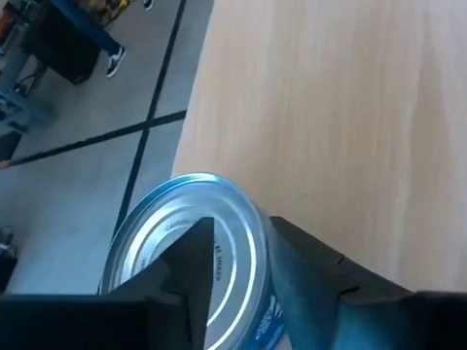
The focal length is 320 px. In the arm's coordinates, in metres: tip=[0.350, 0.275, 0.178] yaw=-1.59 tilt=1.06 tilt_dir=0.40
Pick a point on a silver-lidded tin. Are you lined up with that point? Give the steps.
Silver-lidded tin: pixel (197, 195)
Going straight down, the gripper lands at: (252, 237)
Gap right in the picture ≈ -0.022 m
Gap up in the picture ≈ 0.023 m
Picture right, in the arm's axes = (cos(yaw), sin(yaw)) = (cos(-1.59), sin(-1.59)) = (-0.019, -1.000)
Picture up, in the arm's axes = (-sin(yaw), cos(yaw)) = (1.000, -0.019)
Move = gap right × picture right + gap up × picture up = -0.022 × (-0.019, -1.000) + 0.023 × (1.000, -0.019) = (0.023, 0.022) m
New position = tip + move = (0.350, 0.275) + (0.023, 0.022) = (0.373, 0.297) m
Length of the move = √(0.023² + 0.022²) = 0.032 m
Lined up (within 0.02 m)? 0.032 ≥ 0.02, so no
